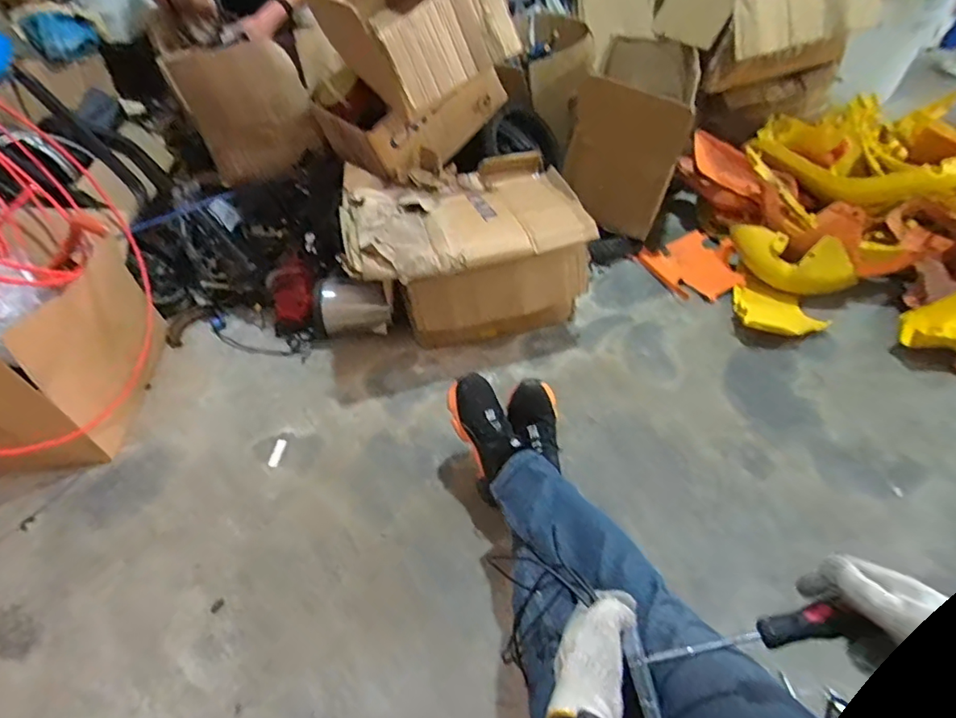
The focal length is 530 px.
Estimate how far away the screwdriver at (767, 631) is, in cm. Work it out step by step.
Opposite edges: (648, 655), (875, 627)
True size parallel to the image plane ≈ 20.9 cm
Size in the image = √((875 − 648)² + (655 − 627)²) = 229 px
Distance = focal length × true size / size in the image = 530 × 20.9 / 229 = 48.4 cm
